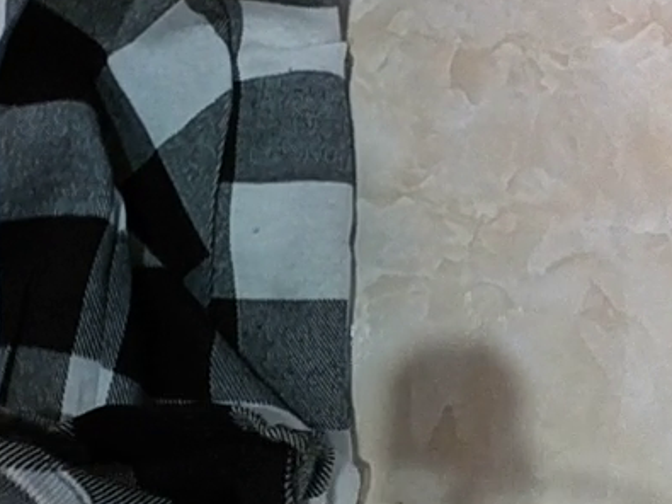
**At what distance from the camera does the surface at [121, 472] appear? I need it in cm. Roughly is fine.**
11cm

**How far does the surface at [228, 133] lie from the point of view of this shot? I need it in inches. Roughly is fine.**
7in

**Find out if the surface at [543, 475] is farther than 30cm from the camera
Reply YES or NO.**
NO

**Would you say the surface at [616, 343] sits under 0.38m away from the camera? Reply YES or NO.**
YES

